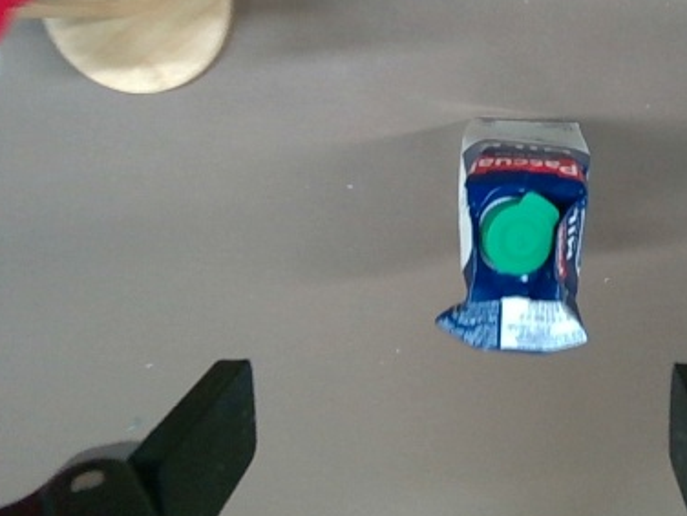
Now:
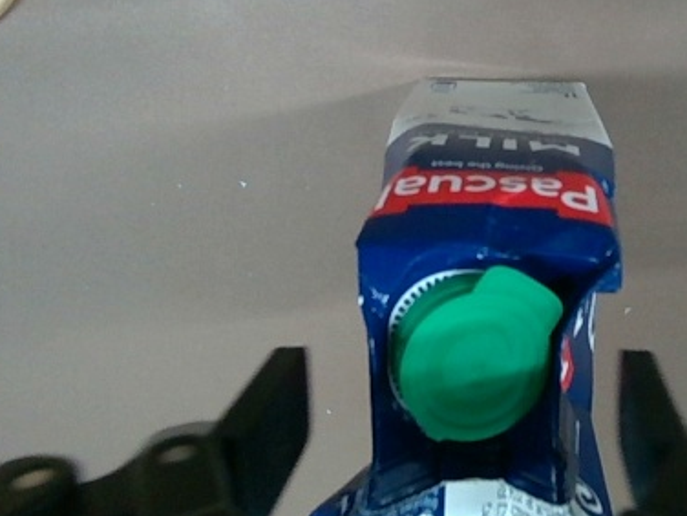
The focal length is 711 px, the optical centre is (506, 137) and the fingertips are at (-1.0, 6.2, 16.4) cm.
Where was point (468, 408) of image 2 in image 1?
[516, 259]
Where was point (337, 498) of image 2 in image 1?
[451, 308]
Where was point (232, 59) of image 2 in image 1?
[348, 103]
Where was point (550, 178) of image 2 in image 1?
[555, 160]
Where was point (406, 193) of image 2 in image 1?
[485, 165]
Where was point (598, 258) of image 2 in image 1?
[575, 194]
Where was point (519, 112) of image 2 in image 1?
[536, 137]
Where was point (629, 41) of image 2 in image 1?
[606, 96]
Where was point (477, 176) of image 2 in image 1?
[519, 159]
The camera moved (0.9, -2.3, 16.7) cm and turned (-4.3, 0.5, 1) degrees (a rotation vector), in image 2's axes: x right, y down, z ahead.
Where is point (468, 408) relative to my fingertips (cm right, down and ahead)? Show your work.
Match in image 1: (516, 259)
Lens distortion: small
Without the rotation = (516, 259) rotated by (4.3, -0.5, -1) degrees = (511, 205)
Parallax in y = 205 − 408 = -203 px
Pixels from centre = 205 − 137 = 68 px
Depth = (focal length × move down − pixels from centre × move ahead) ÷ parallax = (711 × (-2.3) − 68 × 16.7) ÷ (-203) = (-1635.3 − 1135.6) ÷ (-203) = -2770.9 ÷ (-203) = 13.6 cm
Right of the camera = (x − centre x) × depth ÷ focal length = (468 − 506) × 13.6 ÷ 711 = -0.7 cm
Down from the camera = (y − centre y) × depth ÷ focal length = (408 − 137) × 13.6 ÷ 711 = 5.2 cm
From the fingertips = (right, down, depth) − fingertips = (-0.7, 5.2, 13.6) − (-1.0, 6.2, 16.4) = (0.3, -1.0, -2.8) cm
Would closing now pinch that exact spot? maybe
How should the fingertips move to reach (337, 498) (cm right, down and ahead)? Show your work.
Match in image 1: (451, 308)
Lens distortion: small
Without the rotation = (451, 308) rotated by (4.3, -0.5, -1) degrees = (448, 254)
Parallax in y = 254 − 498 = -244 px
Pixels from centre = 254 − 137 = 117 px
Depth = (focal length × move down − pixels from centre × move ahead) ÷ parallax = (711 × (-2.3) − 117 × 16.7) ÷ (-244) = (-1635.3 − 1953.9) ÷ (-244) = -3589.2 ÷ (-244) = 14.7 cm
Right of the camera = (x − centre x) × depth ÷ focal length = (337 − 506) × 14.7 ÷ 711 = -3.5 cm
Down from the camera = (y − centre y) × depth ÷ focal length = (498 − 137) × 14.7 ÷ 711 = 7.5 cm
From the fingertips = (right, down, depth) − fingertips = (-3.5, 7.5, 14.7) − (-1.0, 6.2, 16.4) = (-2.5, 1.3, -1.7) cm
Would closing now pinch that exact spot? maybe
